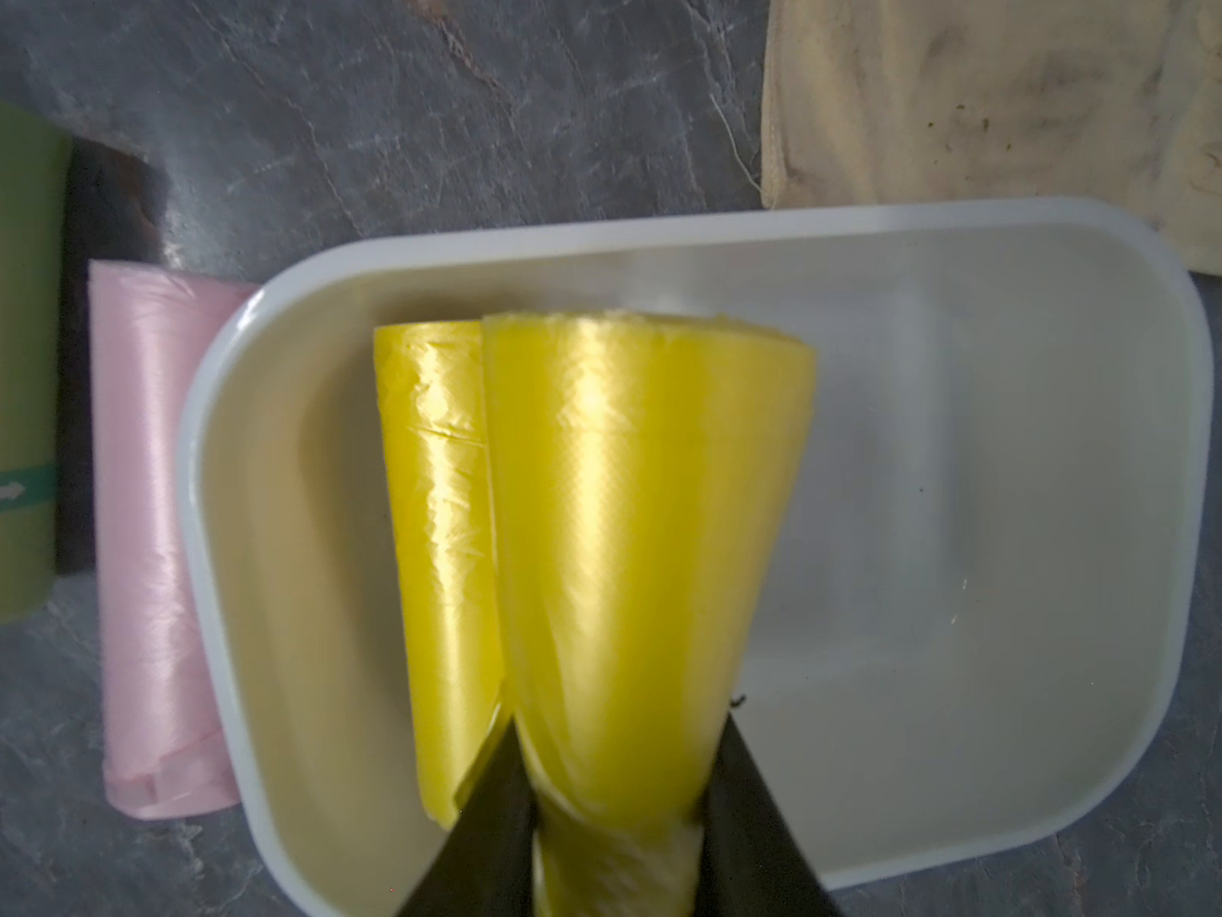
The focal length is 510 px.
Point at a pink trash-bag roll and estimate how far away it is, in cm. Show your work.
Pixel: (157, 313)
Endpoints: (155, 819), (172, 272)
Span in the image = sqrt((172 - 155)**2 + (819 - 272)**2) = 547 px
True span ~ 12.7 cm
Distance = focal length * true span / span in the image = 510 * 12.7 / 547 = 11.8 cm
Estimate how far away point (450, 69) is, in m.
0.154
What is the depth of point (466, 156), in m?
0.159
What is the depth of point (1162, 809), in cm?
23.7
